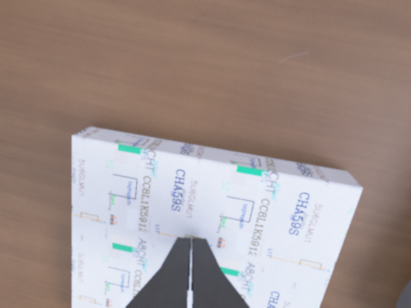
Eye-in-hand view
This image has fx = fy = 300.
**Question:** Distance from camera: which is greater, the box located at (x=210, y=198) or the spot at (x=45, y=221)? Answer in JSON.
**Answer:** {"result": "spot at (x=45, y=221)"}

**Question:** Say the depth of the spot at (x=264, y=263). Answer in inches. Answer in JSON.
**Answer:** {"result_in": 6.1}

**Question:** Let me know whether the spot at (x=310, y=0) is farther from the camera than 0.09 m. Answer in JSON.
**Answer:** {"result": true}

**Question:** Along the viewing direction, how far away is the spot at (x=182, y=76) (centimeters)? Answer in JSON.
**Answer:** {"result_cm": 15.1}

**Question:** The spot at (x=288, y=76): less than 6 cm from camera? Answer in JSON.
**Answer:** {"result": false}

